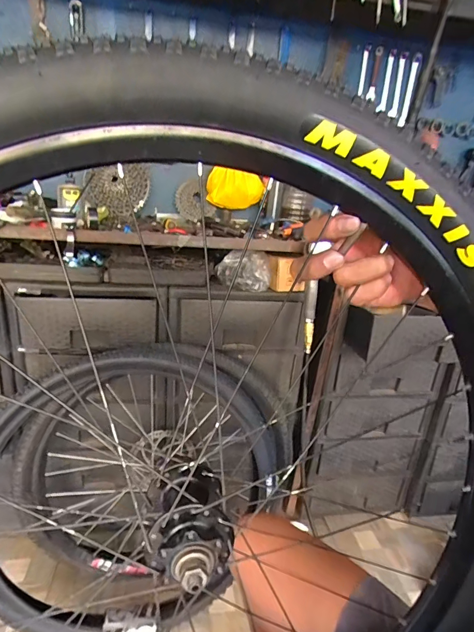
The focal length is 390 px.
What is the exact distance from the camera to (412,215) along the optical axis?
294 mm

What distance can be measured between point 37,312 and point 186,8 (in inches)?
32.45

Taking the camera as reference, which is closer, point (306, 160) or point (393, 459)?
point (306, 160)

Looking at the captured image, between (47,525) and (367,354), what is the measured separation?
888mm

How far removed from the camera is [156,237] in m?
0.839

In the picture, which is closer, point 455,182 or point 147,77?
point 147,77

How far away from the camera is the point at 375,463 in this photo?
1227 millimetres

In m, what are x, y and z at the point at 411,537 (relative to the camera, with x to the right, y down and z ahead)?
(0.545, 0.693, 1.207)

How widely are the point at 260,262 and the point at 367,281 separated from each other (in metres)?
0.669

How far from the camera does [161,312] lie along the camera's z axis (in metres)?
0.938

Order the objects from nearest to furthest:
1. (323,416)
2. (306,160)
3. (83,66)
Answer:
(83,66), (306,160), (323,416)

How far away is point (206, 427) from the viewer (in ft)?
3.472

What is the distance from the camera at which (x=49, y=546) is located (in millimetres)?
948

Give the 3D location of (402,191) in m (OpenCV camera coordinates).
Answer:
(0.122, -0.091, 0.283)

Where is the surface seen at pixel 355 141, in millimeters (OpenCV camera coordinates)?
(80, -119, 262)

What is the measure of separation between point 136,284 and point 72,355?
0.233 metres

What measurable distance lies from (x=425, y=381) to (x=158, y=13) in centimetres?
124.1

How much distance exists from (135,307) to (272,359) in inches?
15.30

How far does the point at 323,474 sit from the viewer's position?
124.2 centimetres

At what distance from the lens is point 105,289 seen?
901 mm

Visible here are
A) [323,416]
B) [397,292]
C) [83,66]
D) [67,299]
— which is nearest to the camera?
[83,66]

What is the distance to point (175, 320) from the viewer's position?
963 mm

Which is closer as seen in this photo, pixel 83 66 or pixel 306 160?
pixel 83 66
